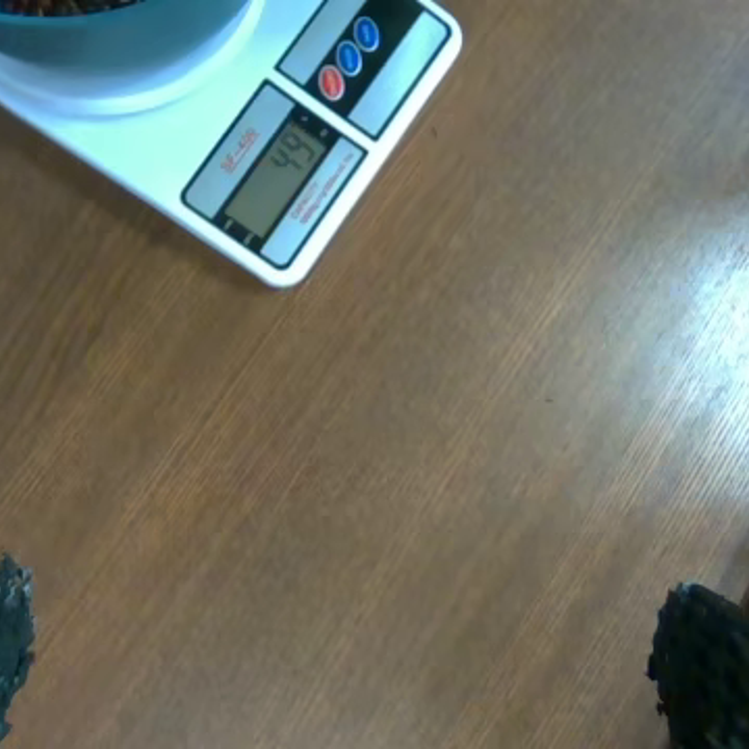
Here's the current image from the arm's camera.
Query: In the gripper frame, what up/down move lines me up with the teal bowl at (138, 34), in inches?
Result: Up 3.0 inches
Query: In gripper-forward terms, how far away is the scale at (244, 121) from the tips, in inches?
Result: 9.7 inches
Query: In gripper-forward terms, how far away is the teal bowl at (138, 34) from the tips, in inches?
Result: 7.7 inches
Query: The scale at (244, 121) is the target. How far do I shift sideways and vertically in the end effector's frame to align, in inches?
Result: Left 1.9 inches and up 1.6 inches
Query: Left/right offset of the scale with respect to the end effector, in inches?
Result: Left 1.9 inches
